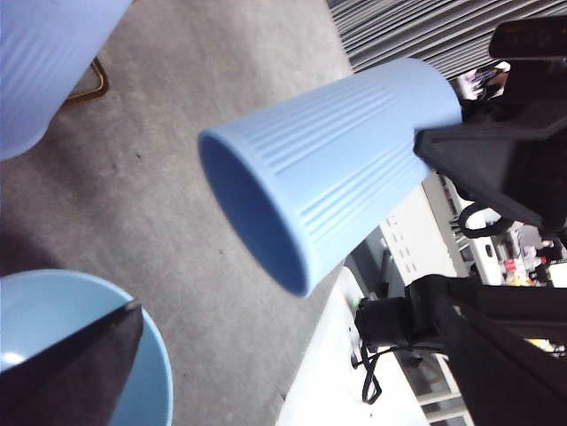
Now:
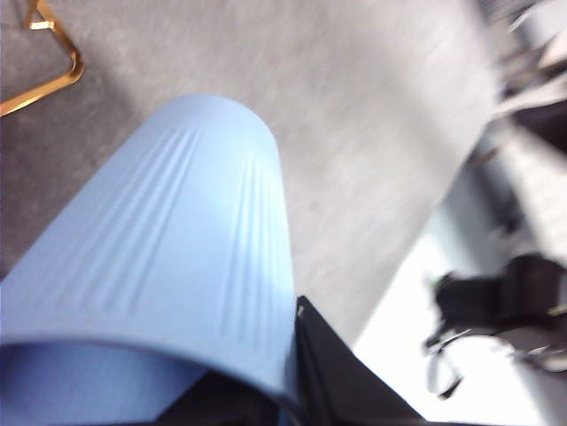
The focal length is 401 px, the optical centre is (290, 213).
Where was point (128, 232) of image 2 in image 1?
[322, 141]
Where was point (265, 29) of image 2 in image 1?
[232, 84]
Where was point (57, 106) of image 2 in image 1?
[88, 113]
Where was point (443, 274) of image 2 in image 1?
[360, 298]
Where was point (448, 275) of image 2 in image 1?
[365, 298]
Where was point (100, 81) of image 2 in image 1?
[120, 100]
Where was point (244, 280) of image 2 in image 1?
[374, 175]
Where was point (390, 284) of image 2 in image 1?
[326, 302]
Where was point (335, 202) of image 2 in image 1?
hidden
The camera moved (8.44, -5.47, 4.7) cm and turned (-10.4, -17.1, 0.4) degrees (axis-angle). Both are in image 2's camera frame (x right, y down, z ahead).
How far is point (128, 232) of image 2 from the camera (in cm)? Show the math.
In image 1: (322, 141)
Lens distortion: small
Corrected for the turn = (322, 141) rotated by (10.4, 17.1, -0.4) degrees = (454, 53)
Shift in x = 454 - 128 = 326 px
Pixels from centre = 454 - 290 = 164 px
Depth = (focal length * move right - pixels from centre * move ahead) / shift = (401 * 8.44 - 164 * 4.7) / 326 = (3384.44 - 770.8) / 326 = 2613.64 / 326 = 8.0 cm
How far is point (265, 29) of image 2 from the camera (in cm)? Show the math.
In image 1: (232, 84)
Lens distortion: small
Corrected for the turn = (232, 84) rotated by (10.4, 17.1, -0.4) degrees = (352, -3)
Shift in x = 352 - 265 = 87 px
Pixels from centre = 352 - 290 = 62 px
Depth = (focal length * move right - pixels from centre * move ahead) / shift = (401 * 8.44 - 62 * 4.7) / 87 = (3384.44 - 291.4) / 87 = 3093.04 / 87 = 35.6 cm
